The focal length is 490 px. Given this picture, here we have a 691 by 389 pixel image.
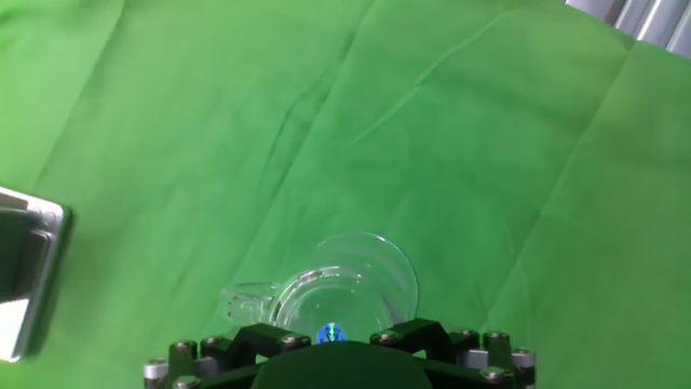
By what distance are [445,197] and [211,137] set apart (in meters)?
0.185

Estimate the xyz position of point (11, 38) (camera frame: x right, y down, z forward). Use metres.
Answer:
(-0.277, -0.124, 0.400)

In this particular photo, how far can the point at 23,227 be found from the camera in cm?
37.4

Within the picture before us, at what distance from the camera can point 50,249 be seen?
38.0 centimetres

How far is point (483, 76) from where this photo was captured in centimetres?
35.9

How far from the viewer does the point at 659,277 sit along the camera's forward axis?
1.114 ft

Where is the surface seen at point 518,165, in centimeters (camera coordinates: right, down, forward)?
(12.3, -1.7, 35.3)

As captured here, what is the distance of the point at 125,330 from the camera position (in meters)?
0.379

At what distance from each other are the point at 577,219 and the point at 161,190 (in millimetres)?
311

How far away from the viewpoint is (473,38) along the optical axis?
361mm

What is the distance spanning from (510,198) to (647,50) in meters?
0.140

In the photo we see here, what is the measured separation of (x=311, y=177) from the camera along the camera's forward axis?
0.370m

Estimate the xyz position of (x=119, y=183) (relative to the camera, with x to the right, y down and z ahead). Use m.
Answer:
(-0.181, -0.005, 0.386)

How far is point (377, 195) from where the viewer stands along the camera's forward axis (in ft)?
1.194

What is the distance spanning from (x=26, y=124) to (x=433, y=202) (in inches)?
13.04

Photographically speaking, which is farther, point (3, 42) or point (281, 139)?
point (3, 42)

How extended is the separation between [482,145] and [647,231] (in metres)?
0.127

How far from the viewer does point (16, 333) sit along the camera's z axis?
0.377 m

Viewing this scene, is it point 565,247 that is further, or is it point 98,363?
point 98,363

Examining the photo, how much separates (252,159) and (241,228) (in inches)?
2.12
